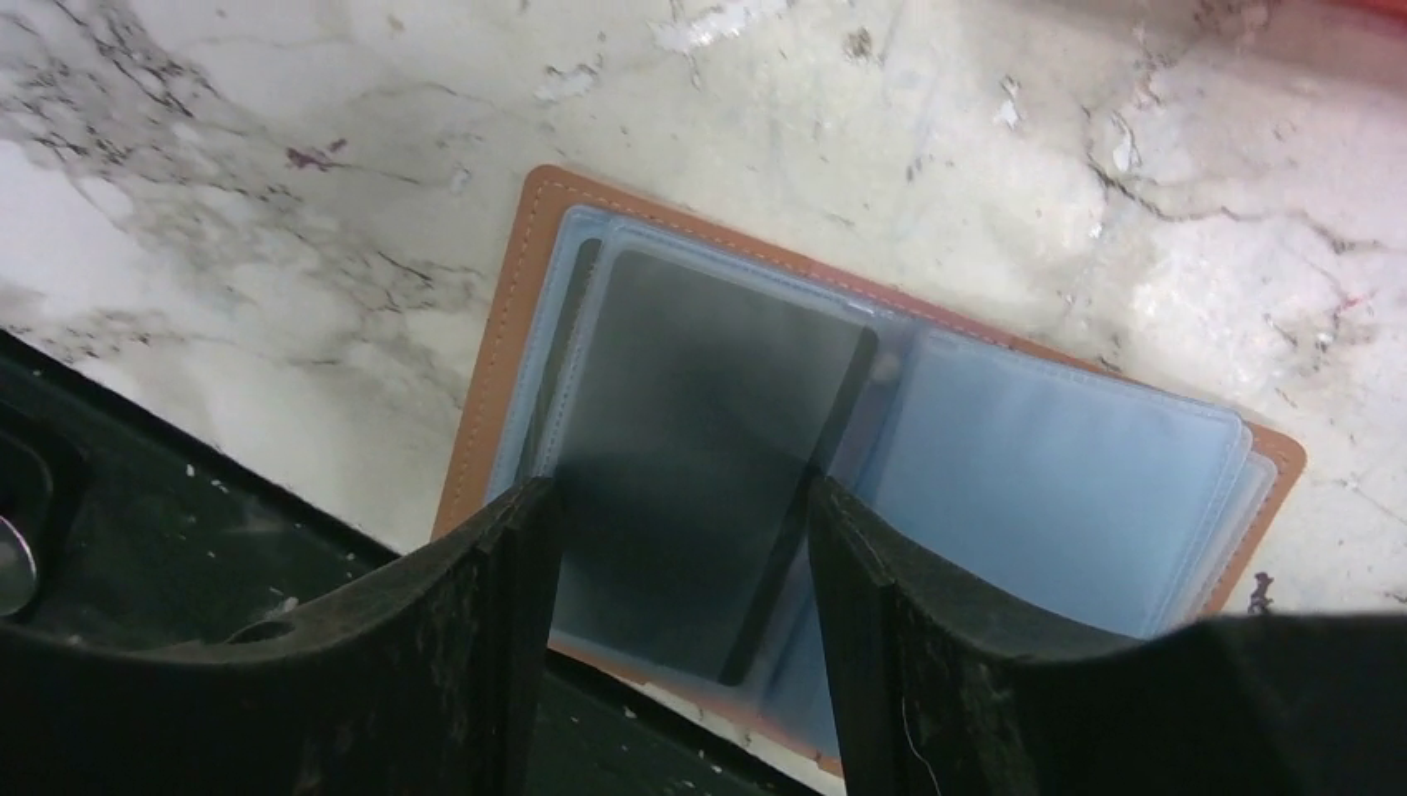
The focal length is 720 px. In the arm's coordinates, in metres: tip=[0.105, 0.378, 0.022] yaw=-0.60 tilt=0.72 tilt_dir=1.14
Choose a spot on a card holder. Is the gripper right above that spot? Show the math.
Card holder: pixel (470, 413)
Going straight down, the gripper lands at: (687, 485)
Error right in the image ≈ -0.049 m
Error up in the image ≈ 0.015 m
Image right, in the arm's axes = (cos(yaw), sin(yaw)) = (cos(-0.60), sin(-0.60)) = (0.825, -0.565)
Image up, in the arm's axes = (-sin(yaw), cos(yaw)) = (0.565, 0.825)
Move = error right × image right + error up × image up = -0.049 × (0.825, -0.565) + 0.015 × (0.565, 0.825) = (-0.032, 0.040) m
Target = tip + move = (0.105, 0.378) + (-0.032, 0.040) = (0.073, 0.418) m
Length of the move = √((-0.032)² + 0.040²) = 0.051 m
Lined up (within 0.02 m)? 0.051 ≥ 0.02, so no
